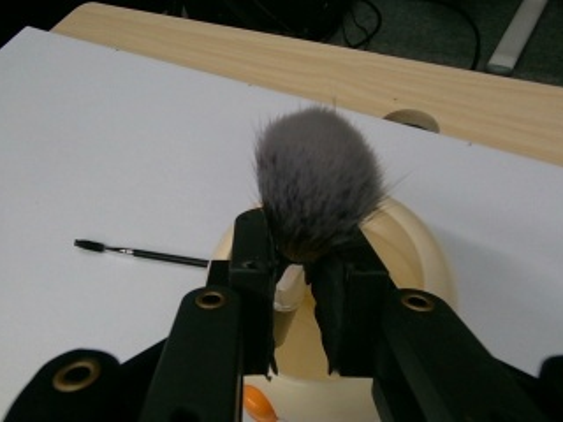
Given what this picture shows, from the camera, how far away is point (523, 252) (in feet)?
0.783

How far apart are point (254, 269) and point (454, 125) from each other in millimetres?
300

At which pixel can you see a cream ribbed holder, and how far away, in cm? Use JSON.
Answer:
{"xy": [417, 255], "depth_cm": 15.0}

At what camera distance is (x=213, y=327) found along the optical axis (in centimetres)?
6.2

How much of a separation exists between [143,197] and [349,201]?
0.273 m

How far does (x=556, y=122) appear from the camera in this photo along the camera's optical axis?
0.307 metres

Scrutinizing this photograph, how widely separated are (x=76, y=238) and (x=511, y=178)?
13.01 inches

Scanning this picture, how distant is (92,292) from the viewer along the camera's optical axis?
0.914ft

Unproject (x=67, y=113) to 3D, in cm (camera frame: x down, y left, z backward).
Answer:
(-10.8, 23.5, -40.3)

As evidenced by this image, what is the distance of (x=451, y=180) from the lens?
273 mm

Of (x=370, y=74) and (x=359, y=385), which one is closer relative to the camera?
(x=359, y=385)

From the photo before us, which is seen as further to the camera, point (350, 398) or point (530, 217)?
point (530, 217)

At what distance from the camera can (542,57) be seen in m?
1.197

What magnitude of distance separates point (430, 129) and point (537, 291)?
0.153 m

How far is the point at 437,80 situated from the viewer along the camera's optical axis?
1.159 feet

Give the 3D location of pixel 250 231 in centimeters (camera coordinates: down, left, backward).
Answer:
(0.5, 0.7, -8.9)

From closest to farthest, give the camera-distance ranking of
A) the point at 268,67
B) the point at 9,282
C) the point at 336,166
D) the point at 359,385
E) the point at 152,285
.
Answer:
the point at 336,166, the point at 359,385, the point at 152,285, the point at 9,282, the point at 268,67

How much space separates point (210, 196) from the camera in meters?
0.305

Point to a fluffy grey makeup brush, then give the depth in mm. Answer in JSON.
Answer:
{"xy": [319, 180], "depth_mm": 77}
